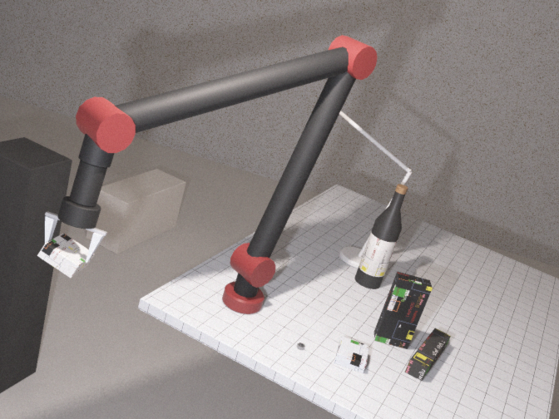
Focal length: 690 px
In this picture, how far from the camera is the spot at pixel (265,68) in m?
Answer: ~1.38 meters
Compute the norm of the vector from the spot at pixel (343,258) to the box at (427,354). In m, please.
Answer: ~0.49 meters
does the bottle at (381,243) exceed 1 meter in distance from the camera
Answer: yes
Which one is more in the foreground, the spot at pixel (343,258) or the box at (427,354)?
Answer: the box at (427,354)
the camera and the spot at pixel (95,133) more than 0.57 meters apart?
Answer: yes
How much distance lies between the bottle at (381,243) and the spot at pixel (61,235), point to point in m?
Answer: ~0.89 meters
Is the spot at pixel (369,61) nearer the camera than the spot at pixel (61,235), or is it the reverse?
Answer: the spot at pixel (61,235)
